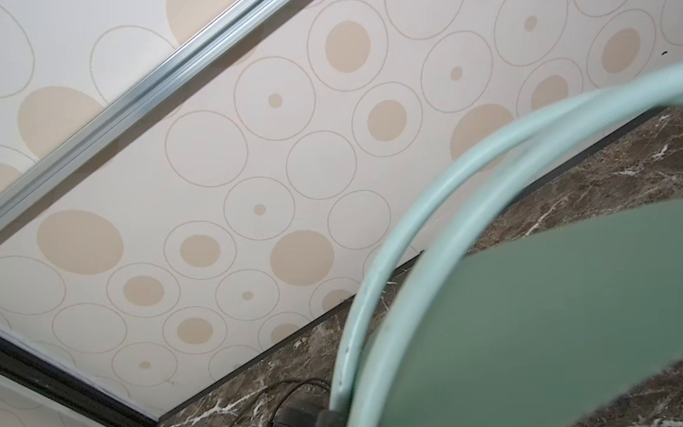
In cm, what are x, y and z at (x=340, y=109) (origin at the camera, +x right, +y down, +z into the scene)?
(0.0, -13.2, 53.3)

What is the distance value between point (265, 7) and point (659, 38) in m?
0.555

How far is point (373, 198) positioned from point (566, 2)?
35.8 cm

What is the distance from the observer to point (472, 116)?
0.571 m

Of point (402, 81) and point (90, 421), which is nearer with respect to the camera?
point (402, 81)

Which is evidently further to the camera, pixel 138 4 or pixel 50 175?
pixel 50 175

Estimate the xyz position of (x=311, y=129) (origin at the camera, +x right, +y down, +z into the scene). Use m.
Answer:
(-0.040, -0.107, 0.541)

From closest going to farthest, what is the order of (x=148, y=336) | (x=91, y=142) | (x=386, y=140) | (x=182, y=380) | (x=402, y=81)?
(x=91, y=142), (x=402, y=81), (x=386, y=140), (x=148, y=336), (x=182, y=380)

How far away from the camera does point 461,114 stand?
567 millimetres

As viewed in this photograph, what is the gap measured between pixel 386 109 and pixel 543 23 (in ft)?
0.762

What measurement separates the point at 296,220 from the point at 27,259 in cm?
37.3

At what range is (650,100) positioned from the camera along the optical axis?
6.4 centimetres

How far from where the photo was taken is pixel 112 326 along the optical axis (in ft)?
2.140

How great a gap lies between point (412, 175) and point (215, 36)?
32.7cm

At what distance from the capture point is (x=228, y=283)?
64.9 centimetres

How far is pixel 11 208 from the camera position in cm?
49.1

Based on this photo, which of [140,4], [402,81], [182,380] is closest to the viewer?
[140,4]

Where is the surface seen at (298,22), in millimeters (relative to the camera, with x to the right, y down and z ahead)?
(-50, -212, 467)

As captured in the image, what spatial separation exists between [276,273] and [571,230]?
601mm

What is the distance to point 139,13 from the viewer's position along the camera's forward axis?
434mm

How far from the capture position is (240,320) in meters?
0.692

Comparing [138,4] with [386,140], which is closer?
[138,4]

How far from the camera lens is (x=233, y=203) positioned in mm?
578
